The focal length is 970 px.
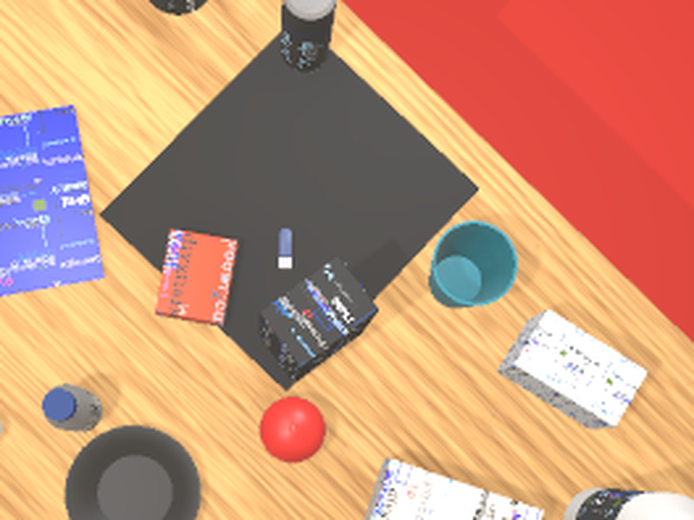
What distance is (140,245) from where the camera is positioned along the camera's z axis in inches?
40.92

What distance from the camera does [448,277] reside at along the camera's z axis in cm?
105.7

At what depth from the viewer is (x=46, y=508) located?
97.3 cm

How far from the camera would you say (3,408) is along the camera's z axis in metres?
0.991

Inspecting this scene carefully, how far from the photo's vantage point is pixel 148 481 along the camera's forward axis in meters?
0.984

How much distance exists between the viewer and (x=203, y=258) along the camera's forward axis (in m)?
1.016

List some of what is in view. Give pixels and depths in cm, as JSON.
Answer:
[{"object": "plate", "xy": [132, 492], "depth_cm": 98.0}, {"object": "box", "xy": [571, 371], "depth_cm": 97.2}]

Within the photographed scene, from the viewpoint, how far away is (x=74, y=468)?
96.6cm
